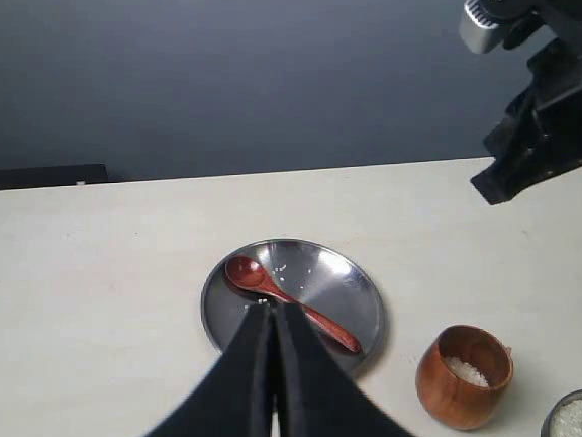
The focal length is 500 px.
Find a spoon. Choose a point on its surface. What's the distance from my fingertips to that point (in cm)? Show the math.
Where the fingertips would meet: at (274, 341), depth ~ 12.0 cm
Spoon: at (244, 271), depth ~ 58.4 cm
Ahead = object depth - fingertip depth = 58.4 - 12.0 = 46.4 cm
Right of the fingertips ~ -3.0 cm
Down from the fingertips ~ 4.2 cm
Straight-line distance = sqrt(ahead**2 + right**2 + down**2) = sqrt(46.4**2 + (-3.0)**2 + 4.2**2) = 46.7 cm
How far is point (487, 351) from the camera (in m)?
0.481
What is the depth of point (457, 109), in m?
1.147
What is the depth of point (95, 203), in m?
0.673
